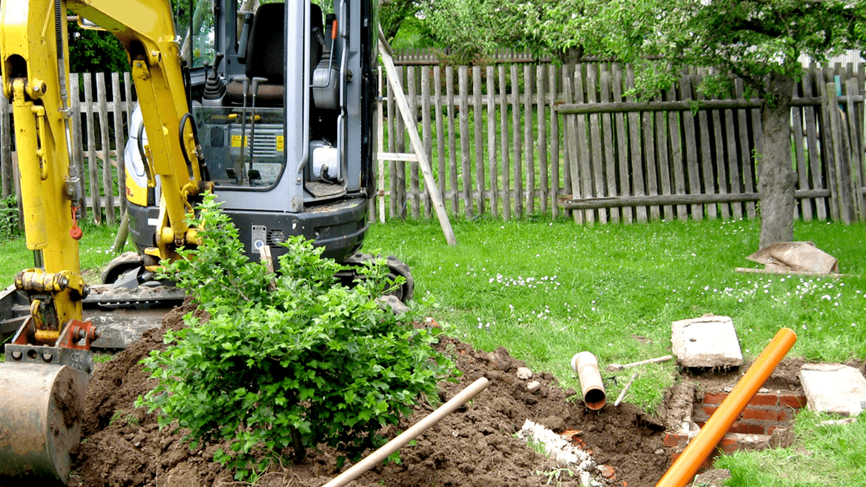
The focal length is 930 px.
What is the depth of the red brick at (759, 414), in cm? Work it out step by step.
Endpoints: (741, 413), (783, 416)
Actual size ≈ 26.7 cm
Size in the image = √((783 - 741)² + (416 - 413)²) = 42 px
Distance = focal length × actual size / size in the image = 930 × 26.7 / 42 = 591.2 cm
